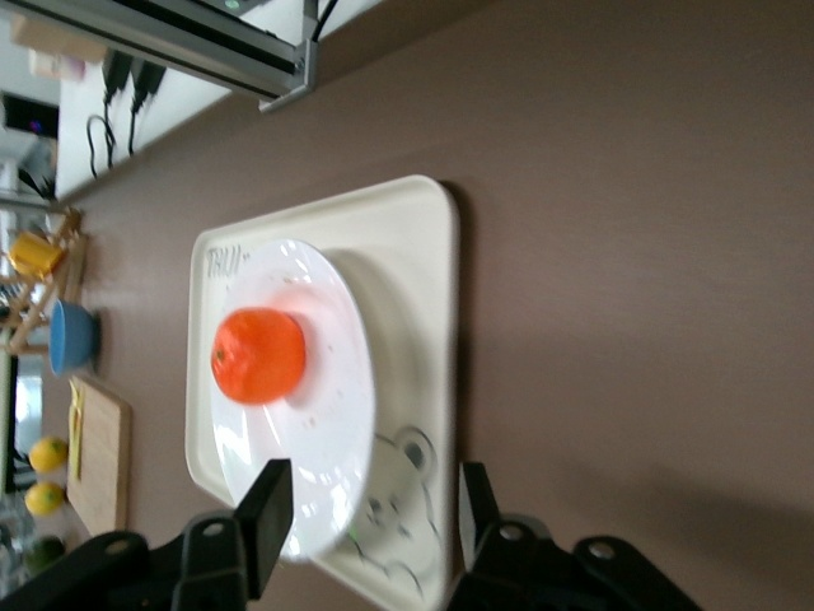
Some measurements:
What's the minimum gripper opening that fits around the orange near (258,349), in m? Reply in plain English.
Edge to edge, the orange near (258,349) spans 0.067 m.

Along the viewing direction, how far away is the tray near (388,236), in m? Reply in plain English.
The distance between the lens and the tray near (388,236) is 0.325 m.

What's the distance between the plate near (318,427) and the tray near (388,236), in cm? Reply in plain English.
Measured in 3D, the distance from the plate near (318,427) to the tray near (388,236) is 15.3 cm.

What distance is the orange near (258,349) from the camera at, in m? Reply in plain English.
The z-distance from the camera to the orange near (258,349) is 0.351 m.

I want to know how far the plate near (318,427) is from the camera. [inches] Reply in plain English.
The camera sees the plate near (318,427) at a depth of 14.5 in.

